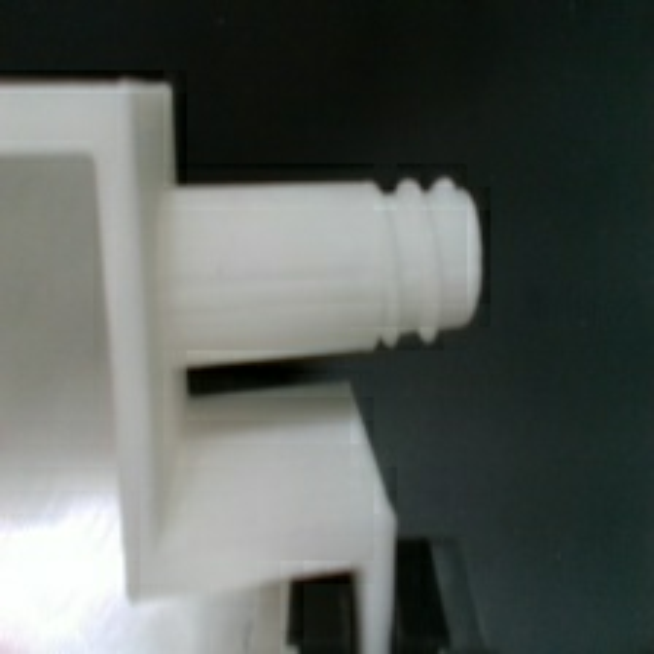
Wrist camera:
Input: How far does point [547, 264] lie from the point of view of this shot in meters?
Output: 0.12m.
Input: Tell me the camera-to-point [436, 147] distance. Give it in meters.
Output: 0.11m.
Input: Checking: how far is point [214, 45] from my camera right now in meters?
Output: 0.09m.
